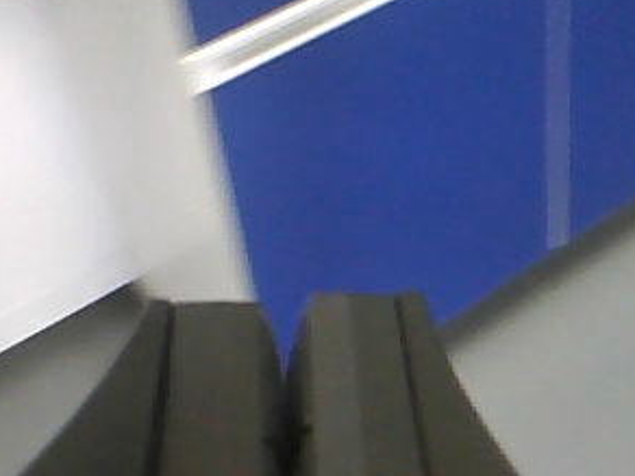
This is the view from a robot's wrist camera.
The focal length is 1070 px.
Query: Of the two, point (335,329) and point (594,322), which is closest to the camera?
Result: point (335,329)
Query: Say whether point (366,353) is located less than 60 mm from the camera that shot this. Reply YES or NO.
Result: NO
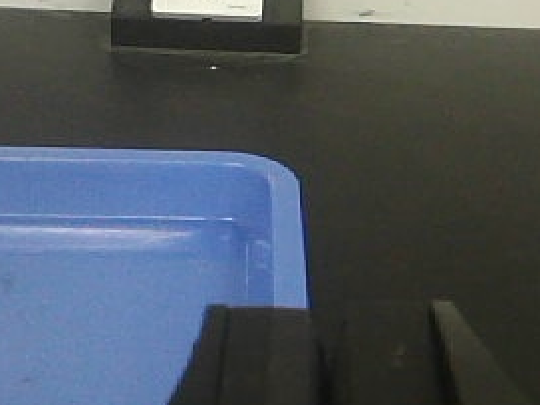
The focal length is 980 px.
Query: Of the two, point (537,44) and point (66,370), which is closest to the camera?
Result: point (66,370)
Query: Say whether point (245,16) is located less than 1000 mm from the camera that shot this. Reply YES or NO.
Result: YES
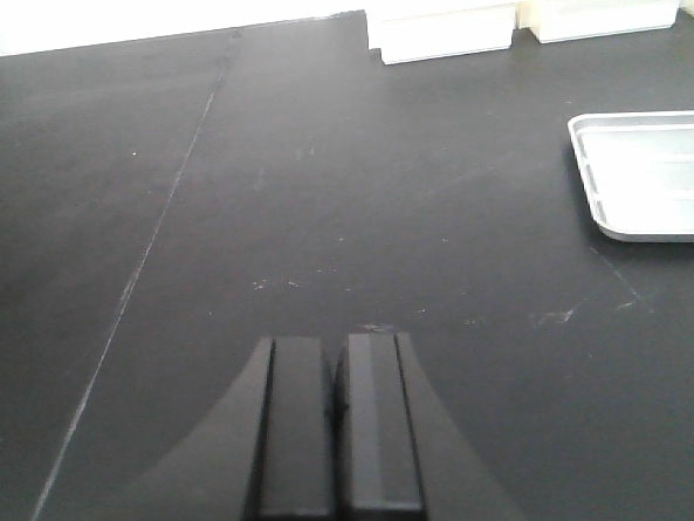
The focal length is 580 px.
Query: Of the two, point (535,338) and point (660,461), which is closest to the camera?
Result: point (660,461)
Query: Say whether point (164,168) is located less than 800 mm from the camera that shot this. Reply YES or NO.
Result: YES
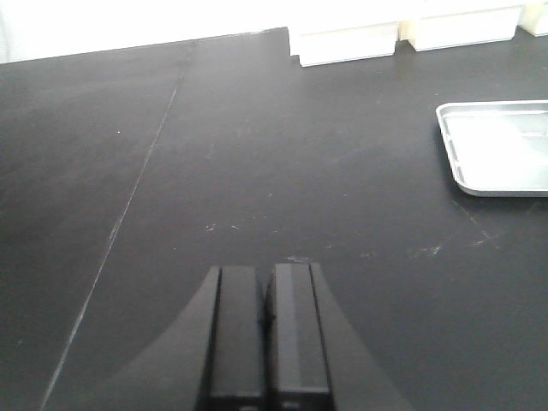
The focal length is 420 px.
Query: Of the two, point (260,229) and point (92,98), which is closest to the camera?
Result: point (260,229)
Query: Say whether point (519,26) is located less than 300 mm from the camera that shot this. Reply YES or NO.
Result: NO
